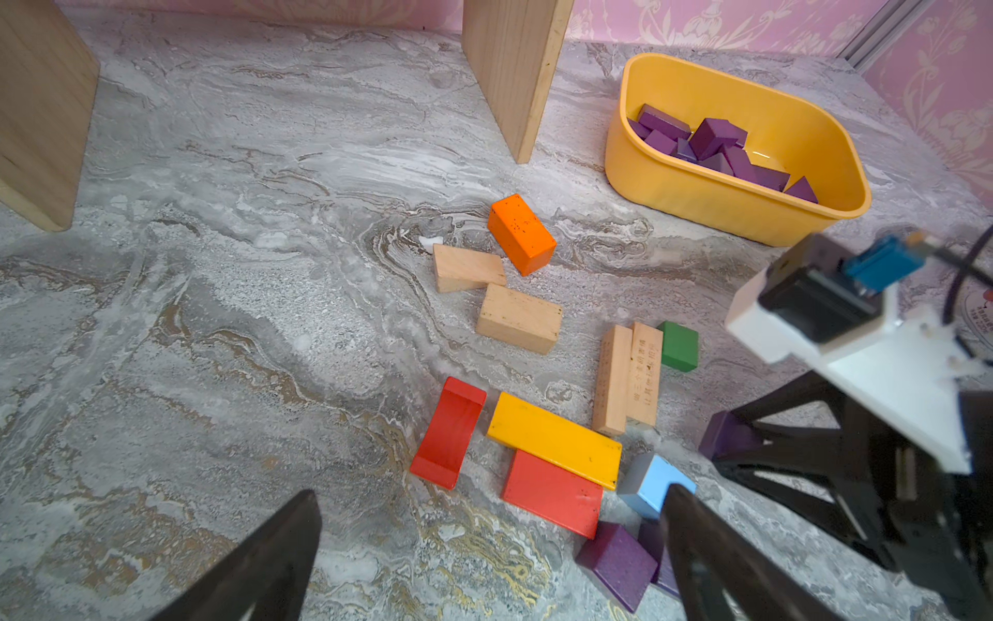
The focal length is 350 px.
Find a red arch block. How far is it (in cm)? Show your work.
Pixel: (442, 449)
Endpoints: (430, 424), (469, 441)
Apparent size = sqrt((469 - 430)^2 + (441 - 424)^2) = 43 px
Actual size: about 2.8 cm
Depth = focal length * actual size / apparent size = 350 * 2.8 / 43 = 22.8 cm
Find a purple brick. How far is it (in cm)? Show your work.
Pixel: (612, 557)
Endpoints: (602, 583), (638, 544)
Apparent size = sqrt((638 - 602)^2 + (583 - 544)^2) = 53 px
Actual size: about 3.0 cm
Depth = focal length * actual size / apparent size = 350 * 3.0 / 53 = 19.8 cm
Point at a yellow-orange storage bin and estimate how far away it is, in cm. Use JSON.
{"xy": [798, 141], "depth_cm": 39.9}
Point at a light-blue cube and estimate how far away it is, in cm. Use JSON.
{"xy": [643, 490], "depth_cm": 21.5}
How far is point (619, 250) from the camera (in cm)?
33.6
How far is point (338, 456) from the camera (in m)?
0.226
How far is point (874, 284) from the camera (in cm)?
12.8
